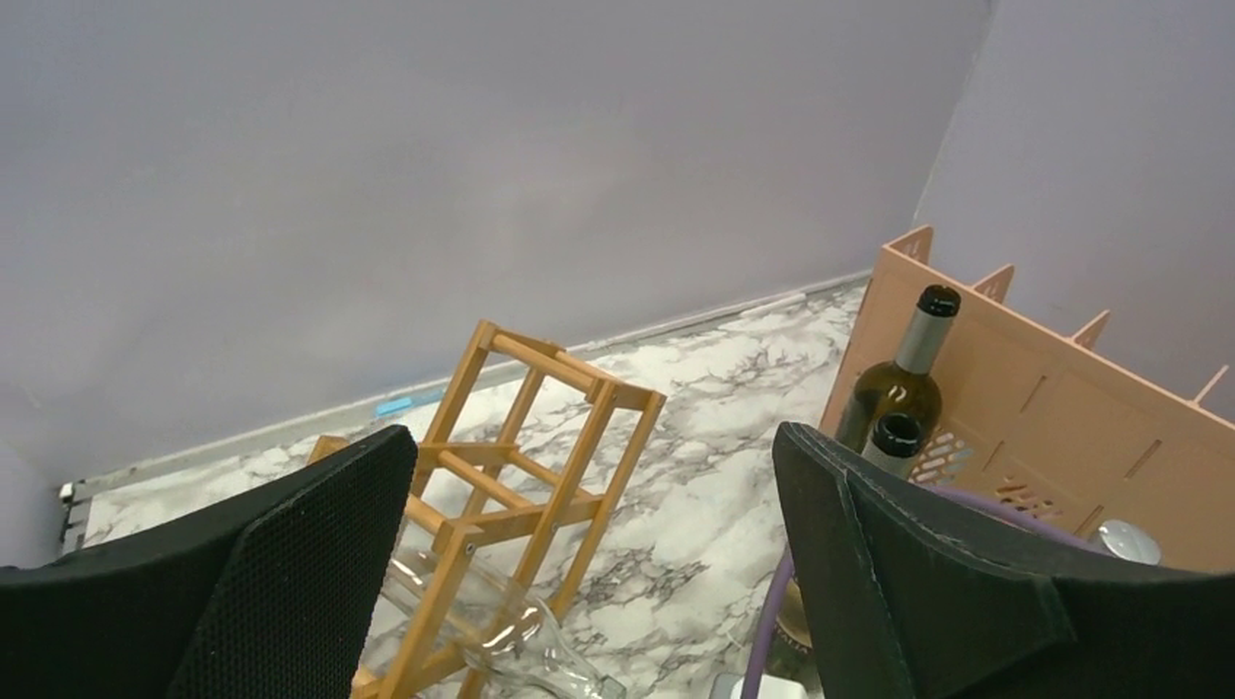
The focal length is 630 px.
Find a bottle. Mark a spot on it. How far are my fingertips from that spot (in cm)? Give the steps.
Where the fingertips would meet: at (592, 437), depth ≈ 14.9 cm
Bottle: at (893, 444), depth ≈ 36.1 cm
Forward = object depth − fingertip depth = 36.1 − 14.9 = 21.2 cm
Right of the fingertips ≈ 16.2 cm
Down from the fingertips ≈ 3.2 cm
Total distance = √(forward² + right² + down²) = √(21.2² + 16.2² + 3.2²) = 26.9 cm
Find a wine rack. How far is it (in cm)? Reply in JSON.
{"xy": [1069, 440], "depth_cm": 48.2}
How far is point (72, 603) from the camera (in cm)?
5.5
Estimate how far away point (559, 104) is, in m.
0.649
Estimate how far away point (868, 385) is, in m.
0.531
